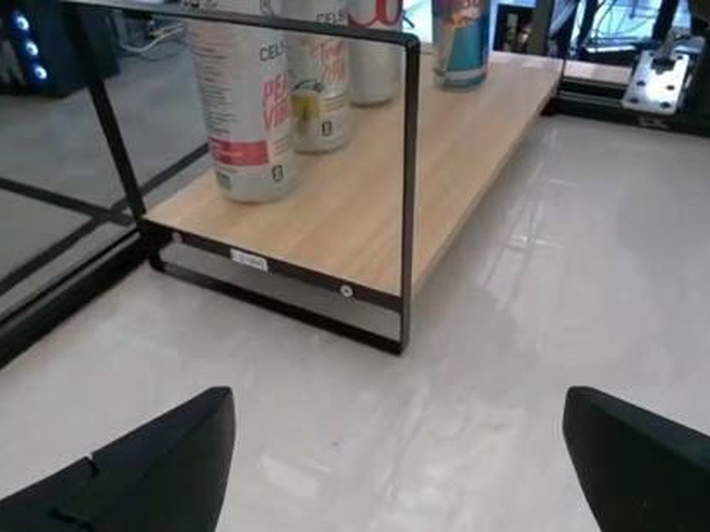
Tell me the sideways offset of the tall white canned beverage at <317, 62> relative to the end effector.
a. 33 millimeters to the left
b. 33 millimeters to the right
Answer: a. 33 millimeters to the left
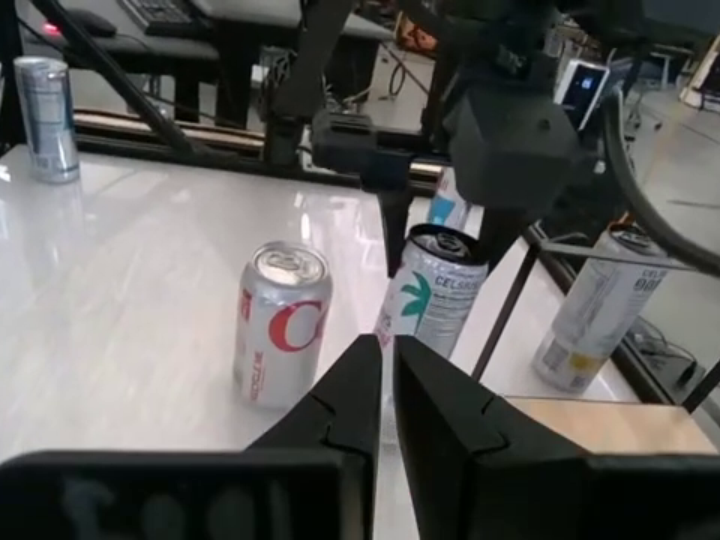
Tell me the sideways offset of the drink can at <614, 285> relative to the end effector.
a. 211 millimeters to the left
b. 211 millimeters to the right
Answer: b. 211 millimeters to the right
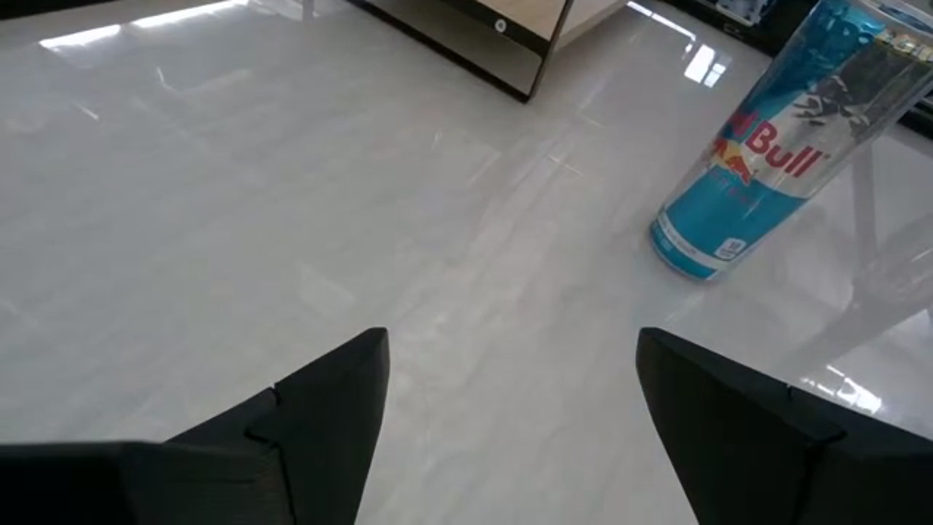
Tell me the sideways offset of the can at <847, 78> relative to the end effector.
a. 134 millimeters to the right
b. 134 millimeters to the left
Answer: a. 134 millimeters to the right
